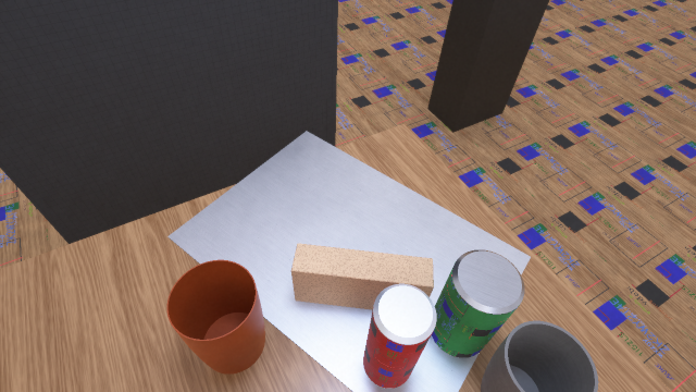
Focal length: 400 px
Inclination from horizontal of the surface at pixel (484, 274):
0 degrees
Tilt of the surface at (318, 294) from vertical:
0 degrees
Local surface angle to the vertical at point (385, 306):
89 degrees
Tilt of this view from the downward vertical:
40 degrees
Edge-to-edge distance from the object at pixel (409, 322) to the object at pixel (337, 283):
32mm
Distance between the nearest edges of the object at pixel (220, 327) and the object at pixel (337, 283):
41mm
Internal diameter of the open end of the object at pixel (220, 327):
76mm
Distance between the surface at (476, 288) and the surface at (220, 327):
283mm
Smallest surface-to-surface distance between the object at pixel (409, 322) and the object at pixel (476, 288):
31mm
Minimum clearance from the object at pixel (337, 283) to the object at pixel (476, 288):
9mm
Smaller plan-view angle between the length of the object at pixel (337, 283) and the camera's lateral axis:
6 degrees
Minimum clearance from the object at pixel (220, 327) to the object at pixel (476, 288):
180mm
